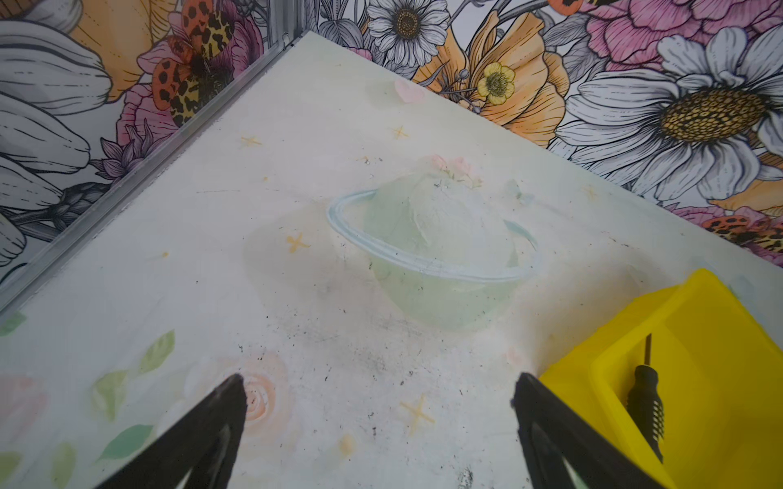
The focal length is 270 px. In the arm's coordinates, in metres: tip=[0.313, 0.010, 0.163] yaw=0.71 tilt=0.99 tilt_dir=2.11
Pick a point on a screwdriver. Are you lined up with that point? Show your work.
Screwdriver: pixel (645, 404)
Spot straight below the gripper: (339, 396)
Error right in the image: about 0.291 m
Error up in the image: about -0.008 m
Image right, in the arm's axes = (cos(yaw), sin(yaw)) = (cos(0.71), sin(0.71)) = (0.758, 0.652)
Image up, in the arm's axes = (-sin(yaw), cos(yaw)) = (-0.652, 0.758)
Move = error right * image right + error up * image up = 0.291 * (0.758, 0.652) + (-0.008) * (-0.652, 0.758) = (0.226, 0.184) m
Goal = tip + move = (0.313, 0.010) + (0.226, 0.184) = (0.539, 0.194) m
Distance to move = sqrt(0.226^2 + 0.184^2) = 0.291 m
Lined up (within 0.02 m)? 0.291 >= 0.02, so no
